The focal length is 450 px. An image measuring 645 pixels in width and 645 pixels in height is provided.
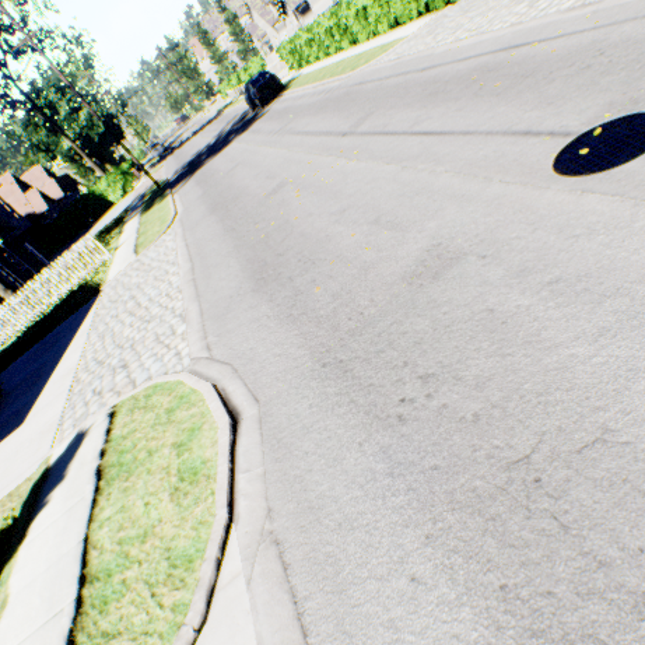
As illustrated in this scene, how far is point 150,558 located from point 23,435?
722 centimetres

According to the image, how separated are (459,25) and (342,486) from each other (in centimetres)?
1445

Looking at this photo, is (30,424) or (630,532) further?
(30,424)

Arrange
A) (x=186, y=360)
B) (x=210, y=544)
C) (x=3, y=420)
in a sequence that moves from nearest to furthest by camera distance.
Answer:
(x=210, y=544) → (x=186, y=360) → (x=3, y=420)

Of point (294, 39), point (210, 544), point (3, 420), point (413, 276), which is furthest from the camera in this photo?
point (294, 39)

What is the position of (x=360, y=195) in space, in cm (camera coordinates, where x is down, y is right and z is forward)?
(-224, 71, 827)

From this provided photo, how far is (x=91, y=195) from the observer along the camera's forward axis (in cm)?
4646

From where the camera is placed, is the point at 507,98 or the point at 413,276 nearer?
the point at 413,276

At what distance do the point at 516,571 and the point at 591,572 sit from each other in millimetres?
378

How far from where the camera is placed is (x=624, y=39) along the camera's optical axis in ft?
21.5

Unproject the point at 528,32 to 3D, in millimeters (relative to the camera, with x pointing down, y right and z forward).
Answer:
(-5764, 4175, 9381)

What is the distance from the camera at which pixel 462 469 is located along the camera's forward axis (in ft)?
9.86

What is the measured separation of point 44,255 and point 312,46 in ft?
99.7

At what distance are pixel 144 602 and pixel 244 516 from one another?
3.54ft

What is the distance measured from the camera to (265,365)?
579 centimetres

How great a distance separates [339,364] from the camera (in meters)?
4.83

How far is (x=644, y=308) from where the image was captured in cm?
311

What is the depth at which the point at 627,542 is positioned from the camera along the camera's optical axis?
6.97ft

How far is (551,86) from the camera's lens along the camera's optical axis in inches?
271

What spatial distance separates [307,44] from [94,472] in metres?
30.4

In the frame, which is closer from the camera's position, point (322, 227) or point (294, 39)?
point (322, 227)

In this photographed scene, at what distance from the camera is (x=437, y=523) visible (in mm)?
2811

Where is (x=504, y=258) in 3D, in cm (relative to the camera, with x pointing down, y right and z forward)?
(-63, 186, 451)
